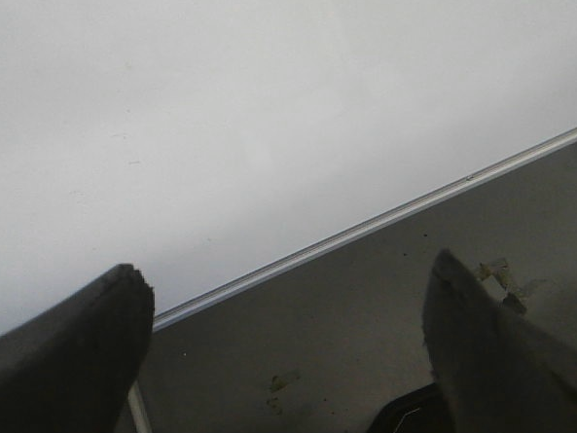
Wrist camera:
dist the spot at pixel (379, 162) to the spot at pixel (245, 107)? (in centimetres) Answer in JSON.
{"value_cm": 13.5}
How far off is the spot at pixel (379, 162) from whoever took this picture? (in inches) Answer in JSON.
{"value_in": 16.3}
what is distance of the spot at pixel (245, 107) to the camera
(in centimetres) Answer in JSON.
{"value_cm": 34.2}
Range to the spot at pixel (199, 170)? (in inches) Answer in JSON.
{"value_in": 14.3}
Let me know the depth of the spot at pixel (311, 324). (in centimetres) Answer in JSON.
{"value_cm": 109.5}
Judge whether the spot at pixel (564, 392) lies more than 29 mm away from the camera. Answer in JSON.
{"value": true}
